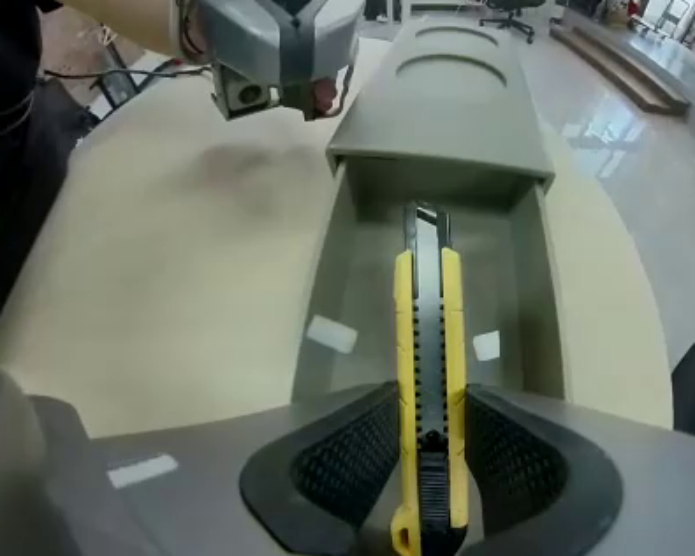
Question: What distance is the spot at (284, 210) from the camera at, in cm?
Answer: 20.7 cm.

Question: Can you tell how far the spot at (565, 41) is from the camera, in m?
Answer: 1.603 m.

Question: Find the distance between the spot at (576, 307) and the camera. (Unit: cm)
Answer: 12.5 cm.

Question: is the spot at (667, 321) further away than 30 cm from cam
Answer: Yes.

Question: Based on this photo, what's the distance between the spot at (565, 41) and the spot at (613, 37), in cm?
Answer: 70.5 cm.

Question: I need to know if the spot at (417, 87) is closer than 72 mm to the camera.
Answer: No.

